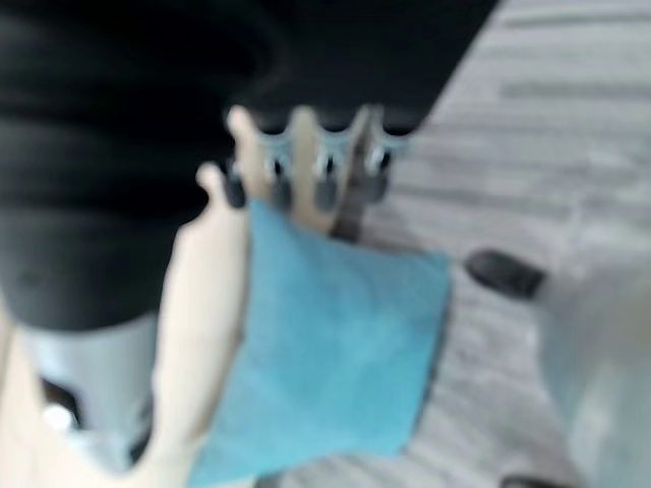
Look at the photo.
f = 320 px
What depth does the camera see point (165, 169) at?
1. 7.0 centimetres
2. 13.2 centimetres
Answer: 1
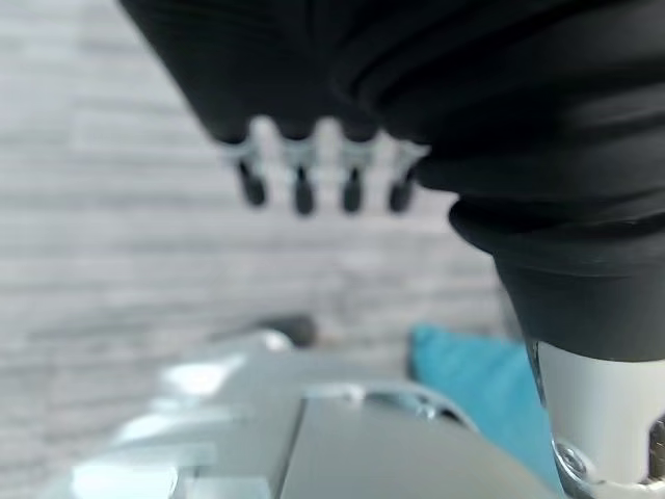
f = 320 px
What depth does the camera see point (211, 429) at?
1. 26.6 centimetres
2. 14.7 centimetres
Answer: 2
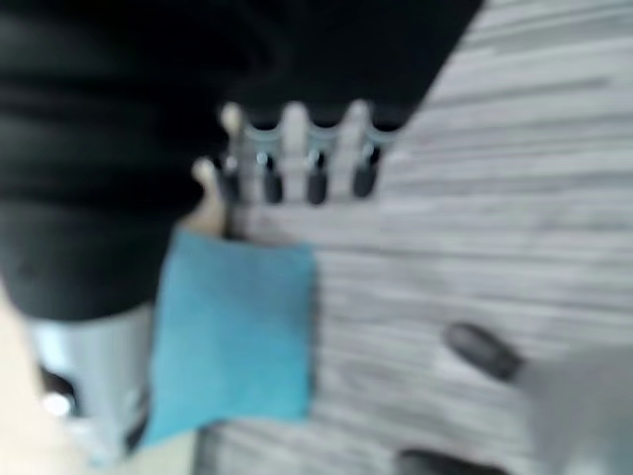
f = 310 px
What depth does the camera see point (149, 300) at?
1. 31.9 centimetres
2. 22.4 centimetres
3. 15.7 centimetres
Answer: 3
